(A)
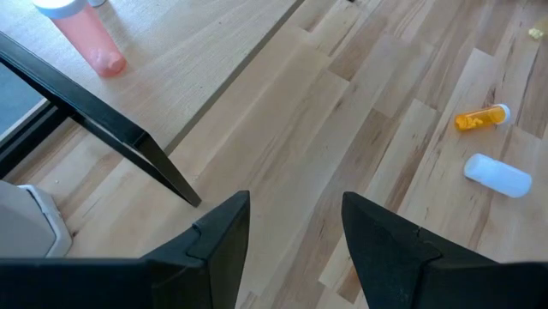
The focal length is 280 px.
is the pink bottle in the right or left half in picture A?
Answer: Left.
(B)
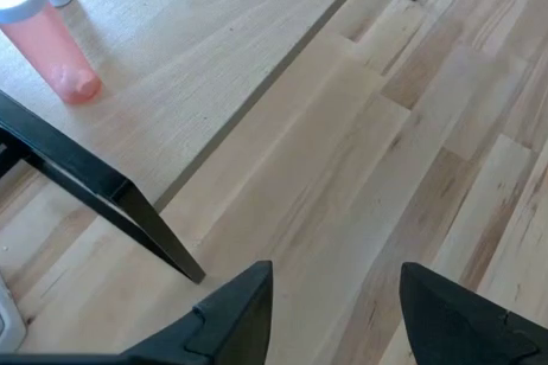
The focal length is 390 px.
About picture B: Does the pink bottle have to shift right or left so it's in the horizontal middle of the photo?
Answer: Right.
